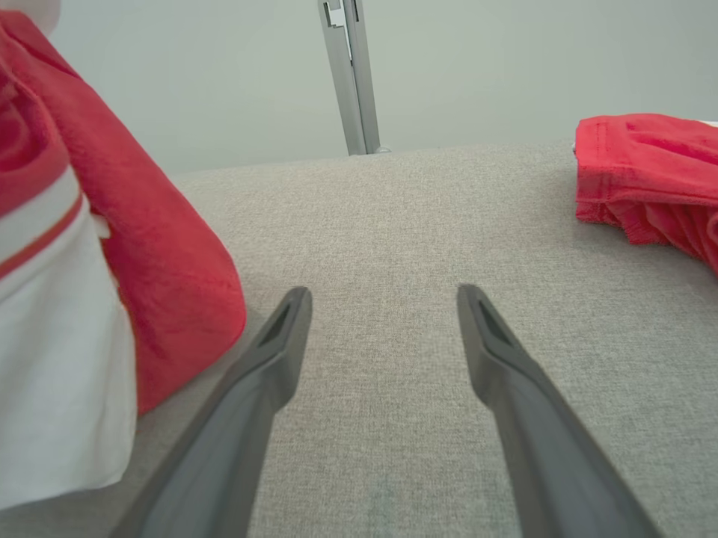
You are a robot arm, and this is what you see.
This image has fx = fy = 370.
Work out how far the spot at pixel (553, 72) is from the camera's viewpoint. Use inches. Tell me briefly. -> 24.1 inches.
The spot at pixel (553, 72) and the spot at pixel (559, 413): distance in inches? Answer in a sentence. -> I get 28.4 inches.
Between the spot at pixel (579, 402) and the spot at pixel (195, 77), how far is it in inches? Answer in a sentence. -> They're about 31.0 inches apart.
